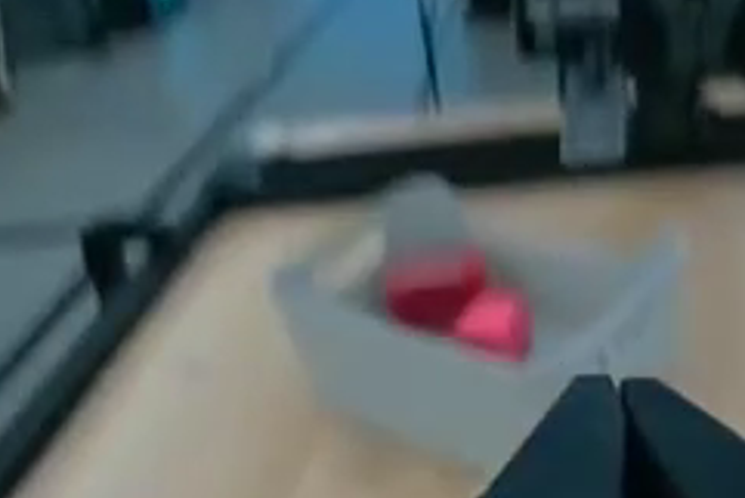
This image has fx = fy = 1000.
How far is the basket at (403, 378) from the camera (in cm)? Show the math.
Real size ≈ 20.6 cm
Opposite edges: (277, 282), (656, 370)
Size in the image = sqrt((656 - 277)^2 + (370 - 282)^2) = 389 px
Distance from the camera = focal length * real size / size in the image = 1000 * 20.6 / 389 = 53.0 cm
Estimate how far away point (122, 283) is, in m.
0.699
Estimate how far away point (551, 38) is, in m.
0.542
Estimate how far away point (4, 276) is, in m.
2.762
